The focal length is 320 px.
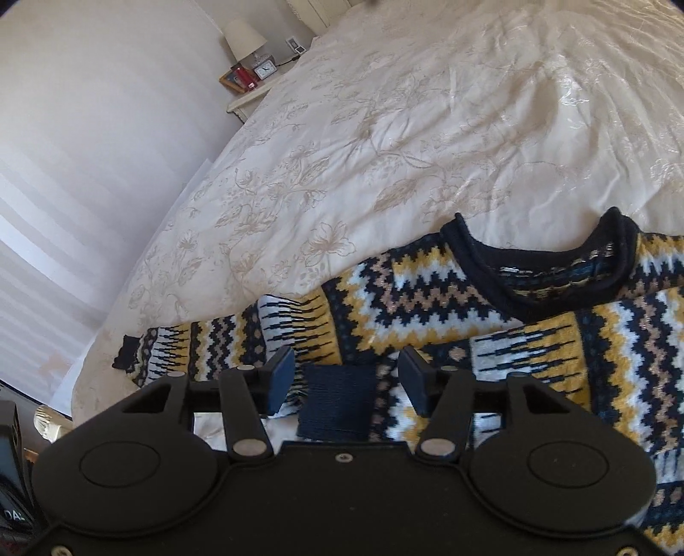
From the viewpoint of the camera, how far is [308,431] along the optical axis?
0.773ft

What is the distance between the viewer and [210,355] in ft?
1.140

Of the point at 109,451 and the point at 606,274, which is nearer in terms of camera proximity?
the point at 109,451

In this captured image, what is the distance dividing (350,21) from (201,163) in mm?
904

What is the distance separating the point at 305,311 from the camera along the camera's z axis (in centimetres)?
32.1

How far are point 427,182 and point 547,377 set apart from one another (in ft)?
0.801

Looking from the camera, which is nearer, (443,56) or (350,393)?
(350,393)

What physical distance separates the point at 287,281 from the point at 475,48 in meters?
0.577

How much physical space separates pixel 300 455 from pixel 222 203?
1.845 feet

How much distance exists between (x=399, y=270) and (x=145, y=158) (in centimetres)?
128.9

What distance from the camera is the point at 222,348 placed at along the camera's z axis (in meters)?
0.343

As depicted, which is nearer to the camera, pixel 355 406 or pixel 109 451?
pixel 109 451

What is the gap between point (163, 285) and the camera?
482 mm

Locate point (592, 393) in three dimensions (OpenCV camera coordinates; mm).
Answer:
(163, 73, 155)

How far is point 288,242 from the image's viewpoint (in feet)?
1.291

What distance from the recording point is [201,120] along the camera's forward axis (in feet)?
4.115

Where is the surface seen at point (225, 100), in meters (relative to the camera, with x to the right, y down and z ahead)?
(-0.616, -0.930, 1.333)

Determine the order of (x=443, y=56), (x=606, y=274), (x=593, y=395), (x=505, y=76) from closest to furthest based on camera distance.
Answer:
(x=593, y=395)
(x=606, y=274)
(x=505, y=76)
(x=443, y=56)

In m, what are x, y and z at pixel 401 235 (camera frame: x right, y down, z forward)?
(0.056, -0.050, 0.322)

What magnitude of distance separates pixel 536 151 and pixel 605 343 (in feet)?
0.728

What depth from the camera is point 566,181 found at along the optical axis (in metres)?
0.246

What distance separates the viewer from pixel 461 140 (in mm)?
349

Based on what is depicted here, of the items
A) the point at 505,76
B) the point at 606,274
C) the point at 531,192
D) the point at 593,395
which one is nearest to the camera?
the point at 593,395
